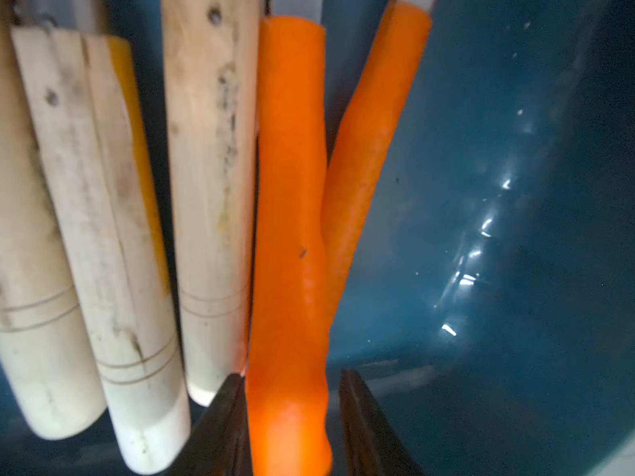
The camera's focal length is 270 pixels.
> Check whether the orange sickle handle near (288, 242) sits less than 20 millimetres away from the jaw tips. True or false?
false
